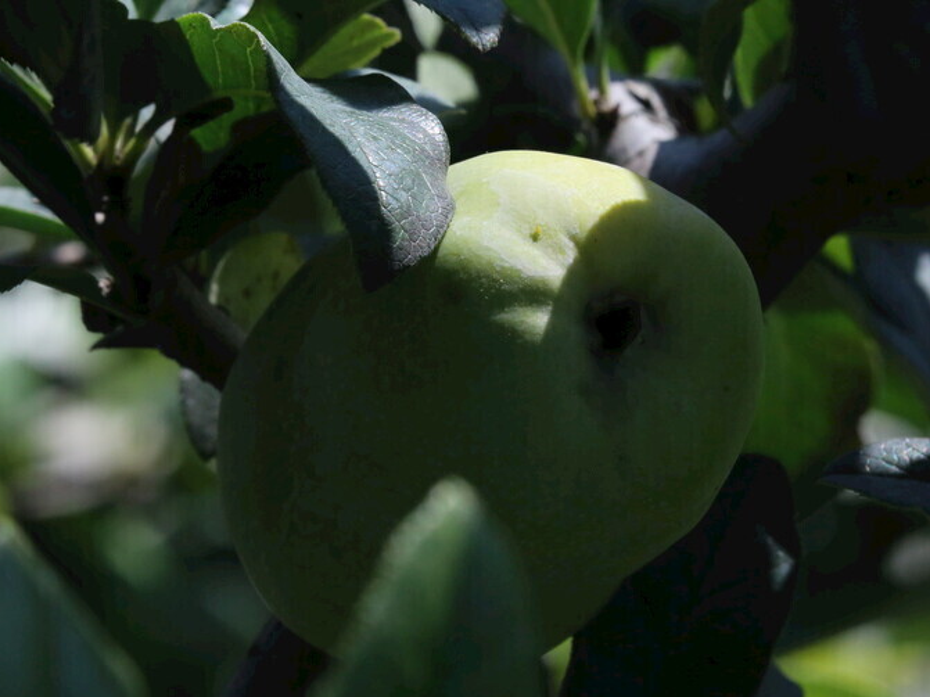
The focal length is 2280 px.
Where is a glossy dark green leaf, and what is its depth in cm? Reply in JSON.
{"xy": [674, 663], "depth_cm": 34.6}
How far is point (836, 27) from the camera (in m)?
0.346
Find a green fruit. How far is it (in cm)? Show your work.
Position in the image: (496, 391)
Endpoints: (227, 506), (751, 280)
Span in the image = √((751 - 227)² + (506 - 280)²) = 571 px
True span ≈ 8.0 cm
Distance = focal length · true span / span in the image = 2280 · 8.0 / 571 = 31.9 cm
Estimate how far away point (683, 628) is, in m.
0.348
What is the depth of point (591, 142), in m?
0.393
